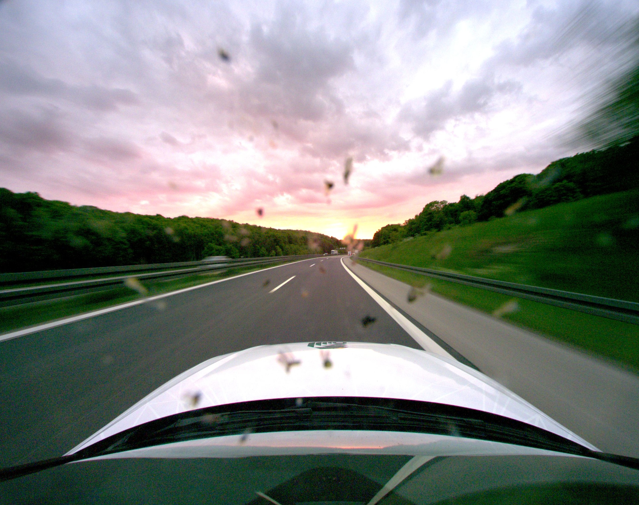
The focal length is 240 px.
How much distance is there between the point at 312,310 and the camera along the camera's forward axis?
638cm

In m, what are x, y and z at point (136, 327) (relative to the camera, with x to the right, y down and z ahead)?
(-3.93, 1.58, 5.02)

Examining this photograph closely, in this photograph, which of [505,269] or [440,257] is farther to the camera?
[440,257]

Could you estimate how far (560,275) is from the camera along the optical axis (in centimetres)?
755

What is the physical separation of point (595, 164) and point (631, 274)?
3915 mm

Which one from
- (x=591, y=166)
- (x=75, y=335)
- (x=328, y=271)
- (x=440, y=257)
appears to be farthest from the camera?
(x=328, y=271)

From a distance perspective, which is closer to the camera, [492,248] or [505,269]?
[505,269]

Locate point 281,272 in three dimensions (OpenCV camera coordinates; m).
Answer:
(-3.45, 1.68, 19.48)

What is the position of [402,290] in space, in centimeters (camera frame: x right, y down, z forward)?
(313, 154, 953)

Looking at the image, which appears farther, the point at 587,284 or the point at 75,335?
the point at 587,284

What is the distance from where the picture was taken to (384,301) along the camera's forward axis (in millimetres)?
7400

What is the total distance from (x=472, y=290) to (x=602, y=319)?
3.03m

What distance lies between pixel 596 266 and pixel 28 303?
1519 centimetres

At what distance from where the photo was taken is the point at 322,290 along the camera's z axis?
9.81 meters

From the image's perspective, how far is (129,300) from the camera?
26.4 ft

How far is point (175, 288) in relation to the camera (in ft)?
34.1

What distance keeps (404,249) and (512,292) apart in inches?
995

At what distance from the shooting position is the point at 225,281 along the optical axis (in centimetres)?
1340

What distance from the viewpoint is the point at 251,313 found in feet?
20.1

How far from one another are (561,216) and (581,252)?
4.67 m

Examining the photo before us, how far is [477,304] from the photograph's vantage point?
6355 mm

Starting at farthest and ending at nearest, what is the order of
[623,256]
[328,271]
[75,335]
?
[328,271], [623,256], [75,335]

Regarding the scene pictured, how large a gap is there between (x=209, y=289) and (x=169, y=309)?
3741 mm
